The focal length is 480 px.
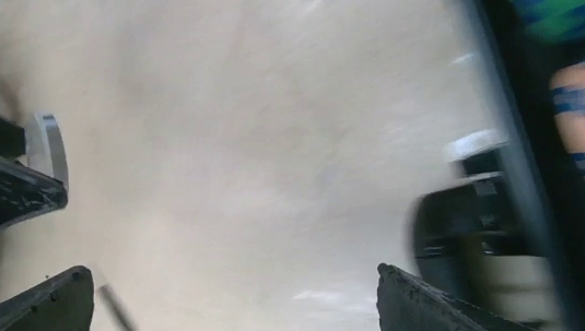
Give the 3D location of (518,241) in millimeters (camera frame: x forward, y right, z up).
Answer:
(157, 71, -24)

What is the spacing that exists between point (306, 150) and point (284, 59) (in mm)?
51

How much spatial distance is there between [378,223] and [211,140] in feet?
0.41

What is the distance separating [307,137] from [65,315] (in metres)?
0.17

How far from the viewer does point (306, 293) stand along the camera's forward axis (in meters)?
0.27

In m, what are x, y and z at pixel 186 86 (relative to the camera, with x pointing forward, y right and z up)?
(0.314, -0.071, 0.052)

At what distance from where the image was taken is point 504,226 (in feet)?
0.53

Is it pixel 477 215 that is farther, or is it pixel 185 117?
pixel 185 117

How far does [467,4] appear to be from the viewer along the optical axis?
0.509 ft

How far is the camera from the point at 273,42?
10.47 inches

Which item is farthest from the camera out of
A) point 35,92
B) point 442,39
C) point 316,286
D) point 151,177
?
point 35,92

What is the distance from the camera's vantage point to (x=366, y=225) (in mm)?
240

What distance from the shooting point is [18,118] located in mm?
474

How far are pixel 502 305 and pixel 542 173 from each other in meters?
0.07

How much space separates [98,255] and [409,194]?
29.4 centimetres

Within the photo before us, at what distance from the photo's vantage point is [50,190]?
22.6 cm

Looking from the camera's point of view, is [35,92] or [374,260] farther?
[35,92]

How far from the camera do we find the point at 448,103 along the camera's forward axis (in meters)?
0.21

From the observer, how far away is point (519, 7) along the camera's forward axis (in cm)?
15.2

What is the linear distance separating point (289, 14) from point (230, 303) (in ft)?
0.59

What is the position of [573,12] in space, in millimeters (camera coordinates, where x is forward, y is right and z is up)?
(146, 79, 43)

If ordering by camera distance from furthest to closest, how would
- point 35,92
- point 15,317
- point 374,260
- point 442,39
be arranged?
1. point 35,92
2. point 374,260
3. point 442,39
4. point 15,317

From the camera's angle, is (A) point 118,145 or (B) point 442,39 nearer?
(B) point 442,39
